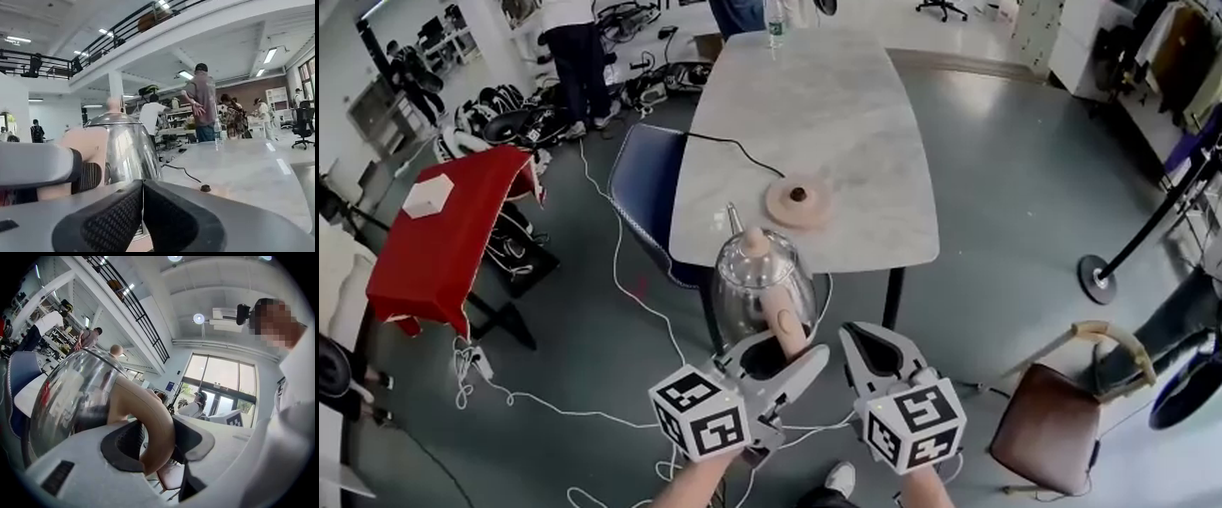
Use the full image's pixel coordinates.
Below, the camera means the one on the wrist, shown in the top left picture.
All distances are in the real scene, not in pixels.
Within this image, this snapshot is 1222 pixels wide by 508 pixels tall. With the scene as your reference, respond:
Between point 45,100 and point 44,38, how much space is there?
3.380m

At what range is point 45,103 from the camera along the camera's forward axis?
14.550 feet

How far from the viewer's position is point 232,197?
0.454 meters

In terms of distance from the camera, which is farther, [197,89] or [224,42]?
[224,42]

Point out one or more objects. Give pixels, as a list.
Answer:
- kettle (121,147)

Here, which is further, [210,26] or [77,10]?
[77,10]

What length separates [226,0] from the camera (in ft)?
5.495

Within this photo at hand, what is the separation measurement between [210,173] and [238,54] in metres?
4.280

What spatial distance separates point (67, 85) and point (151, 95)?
12.048ft

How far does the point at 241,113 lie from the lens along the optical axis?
2638mm

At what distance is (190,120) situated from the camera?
2.536 m

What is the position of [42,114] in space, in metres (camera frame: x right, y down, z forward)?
(-4.307, -0.356, 4.367)

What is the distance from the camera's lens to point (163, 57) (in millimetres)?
3447

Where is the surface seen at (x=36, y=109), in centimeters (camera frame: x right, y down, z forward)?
(-449.5, -51.8, 418.3)

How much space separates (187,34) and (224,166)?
2276mm

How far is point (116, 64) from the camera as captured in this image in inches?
119.72

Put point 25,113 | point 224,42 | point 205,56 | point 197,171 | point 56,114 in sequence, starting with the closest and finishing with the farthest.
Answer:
point 197,171 < point 25,113 < point 224,42 < point 205,56 < point 56,114

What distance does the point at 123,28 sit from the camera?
3013 mm
